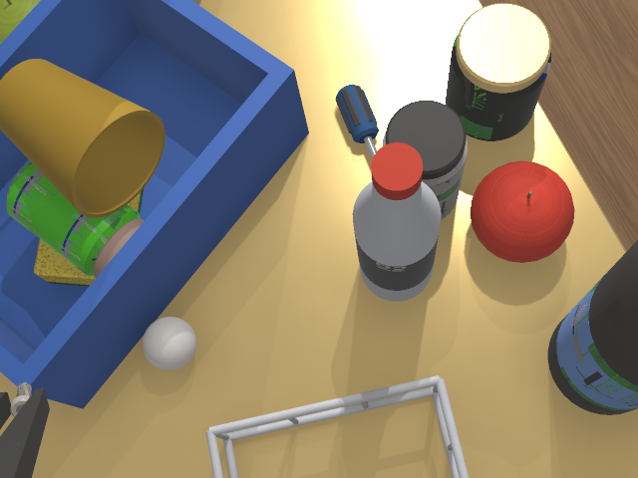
Operator: the depth at the ball located at 169,343? Answer in a sentence.
Robot: The distance between the camera and the ball located at 169,343 comes out to 68.7 cm.
Operator: From the spot at 35,379, how far is the bottle located at 397,225? Answer in a sentence.
Robot: The segment joining the spot at 35,379 and the bottle located at 397,225 has a length of 27.1 cm.
Operator: Find the real distance, not the image one, between the jar located at 498,70 and the screwdriver located at 358,116. Answer in a sentence.
Robot: The Euclidean distance from the jar located at 498,70 to the screwdriver located at 358,116 measures 13.6 cm.
Operator: The bottle located at 397,225 is it farther from camera than the jar located at 498,70? (yes/no)
Robot: No
Operator: camera to the screwdriver located at 358,116 distance pls
Answer in a sentence.
Robot: From where the picture was taken, the screwdriver located at 358,116 is about 74.7 cm away.
Operator: Need the farther of the spot at 550,188 and the spot at 84,73 from the camera. Answer in a sentence.
Robot: From the camera's viewpoint, the farther of the spot at 550,188 and the spot at 84,73 is the spot at 84,73.
Operator: what depth is the spot at 539,346 at
Tell me briefly.
Robot: The camera depth at the spot at 539,346 is 70.5 cm.
Operator: Which has the lower depth value, the spot at 35,379 or the spot at 1,405? Answer in a sentence.
Robot: Of the spot at 35,379 and the spot at 1,405, nearest the camera position is the spot at 1,405.
